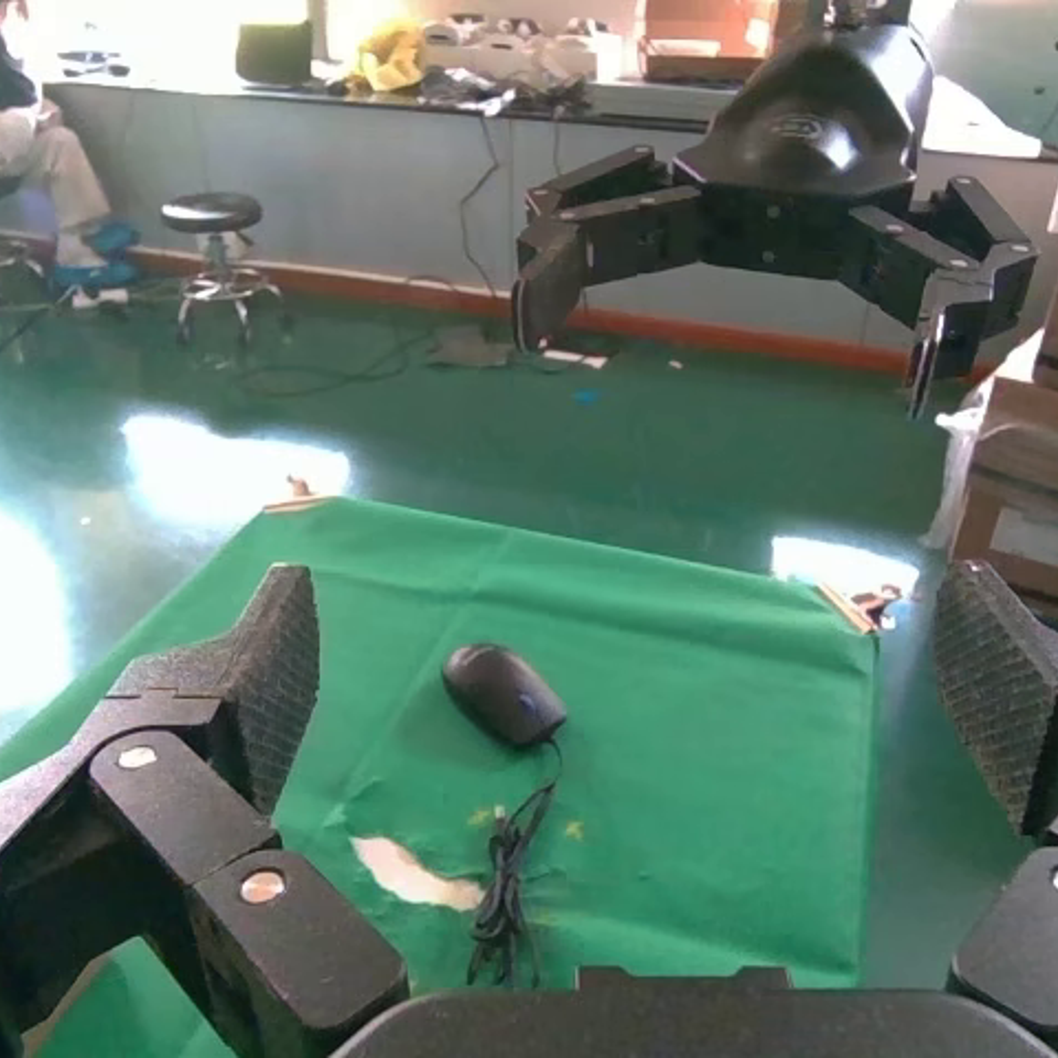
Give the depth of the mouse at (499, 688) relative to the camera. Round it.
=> Around 69 cm.
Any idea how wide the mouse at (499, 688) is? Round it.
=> Around 6 cm.
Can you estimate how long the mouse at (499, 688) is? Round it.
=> Around 10 cm.
